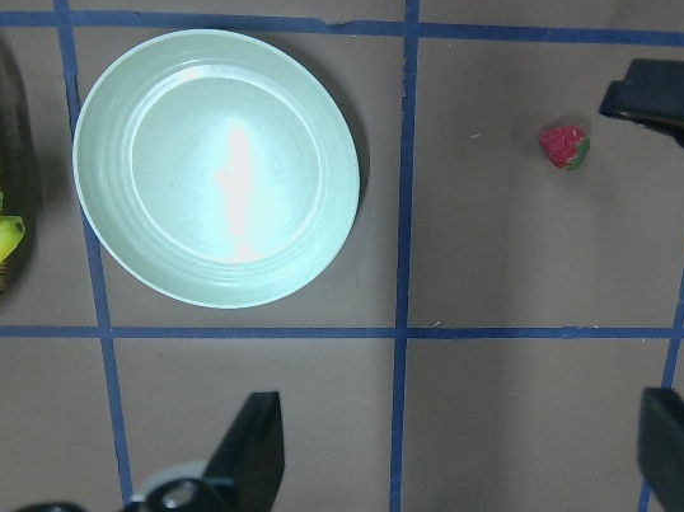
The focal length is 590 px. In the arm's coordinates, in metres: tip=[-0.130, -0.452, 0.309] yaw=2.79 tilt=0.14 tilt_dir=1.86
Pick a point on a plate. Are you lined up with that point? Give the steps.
Plate: at (216, 163)
Where the gripper would land: (407, 182)
Offset right in the picture ≈ -0.139 m
Offset up in the picture ≈ 0.019 m
Picture right, in the arm's axes = (cos(yaw), sin(yaw)) = (cos(2.79), sin(2.79)) = (-0.939, 0.344)
Picture up, in the arm's axes = (-sin(yaw), cos(yaw)) = (-0.344, -0.939)
Move = offset right × picture right + offset up × picture up = -0.139 × (-0.939, 0.344) + 0.019 × (-0.344, -0.939) = (0.124, -0.066) m
Goal = tip + move = (-0.130, -0.452) + (0.124, -0.066) = (-0.006, -0.518) m
Distance to move = √(0.124² + (-0.066)²) = 0.140 m
Lined up (within 0.02 m)? 0.140 ≥ 0.02, so no
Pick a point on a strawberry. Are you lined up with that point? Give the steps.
Strawberry: at (566, 144)
Where the gripper would land: (407, 182)
Offset right in the picture ≈ 0.114 m
Offset up in the picture ≈ 0.029 m
Picture right, in the arm's axes = (cos(yaw), sin(yaw)) = (cos(2.79), sin(2.79)) = (-0.939, 0.344)
Picture up, in the arm's axes = (-sin(yaw), cos(yaw)) = (-0.344, -0.939)
Move = offset right × picture right + offset up × picture up = 0.114 × (-0.939, 0.344) + 0.029 × (-0.344, -0.939) = (-0.117, 0.012) m
Goal = tip + move = (-0.130, -0.452) + (-0.117, 0.012) = (-0.247, -0.440) m
Distance to move = √((-0.117)² + 0.012²) = 0.118 m
Lined up (within 0.02 m)? 0.118 ≥ 0.02, so no
